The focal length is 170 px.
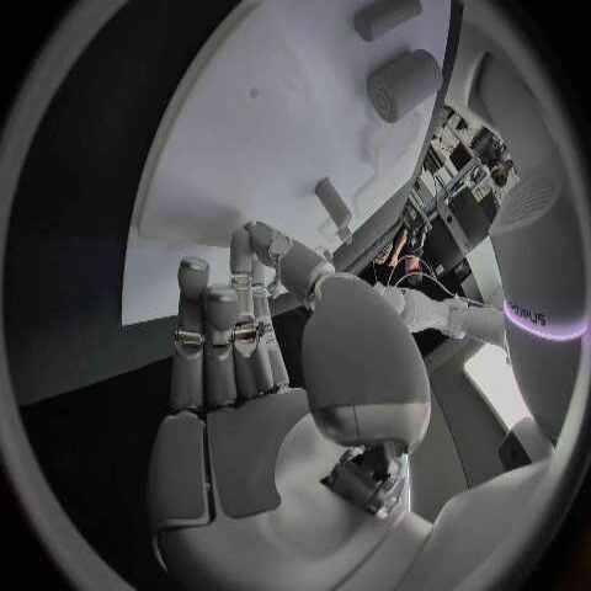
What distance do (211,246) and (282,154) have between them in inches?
3.57

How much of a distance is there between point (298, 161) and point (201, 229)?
90mm

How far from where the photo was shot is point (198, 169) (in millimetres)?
81

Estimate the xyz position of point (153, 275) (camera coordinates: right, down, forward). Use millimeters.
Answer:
(-122, -14, 115)

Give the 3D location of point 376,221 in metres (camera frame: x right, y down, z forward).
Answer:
(0.249, -0.173, 0.432)

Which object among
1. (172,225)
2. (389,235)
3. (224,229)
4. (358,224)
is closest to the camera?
(172,225)

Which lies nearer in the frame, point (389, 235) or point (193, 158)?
point (193, 158)

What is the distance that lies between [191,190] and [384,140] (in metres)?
0.204

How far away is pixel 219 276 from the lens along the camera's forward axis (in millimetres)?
185

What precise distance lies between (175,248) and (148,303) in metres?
0.071

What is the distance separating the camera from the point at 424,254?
1.059m

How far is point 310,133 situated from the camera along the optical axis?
0.103 m

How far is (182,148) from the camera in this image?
0.213 feet

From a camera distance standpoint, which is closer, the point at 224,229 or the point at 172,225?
the point at 172,225

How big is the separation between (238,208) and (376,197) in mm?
266

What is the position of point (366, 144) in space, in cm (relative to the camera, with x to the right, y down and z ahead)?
(8.0, -12.9, 14.0)

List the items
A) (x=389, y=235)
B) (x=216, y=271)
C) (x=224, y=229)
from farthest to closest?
(x=389, y=235), (x=216, y=271), (x=224, y=229)

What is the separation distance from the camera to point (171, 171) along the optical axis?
0.070m

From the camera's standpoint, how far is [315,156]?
0.125 m

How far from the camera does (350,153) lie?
0.140m

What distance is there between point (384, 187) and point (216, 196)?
0.942 feet

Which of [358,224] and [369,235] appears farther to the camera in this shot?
[369,235]

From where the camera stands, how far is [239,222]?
0.135m
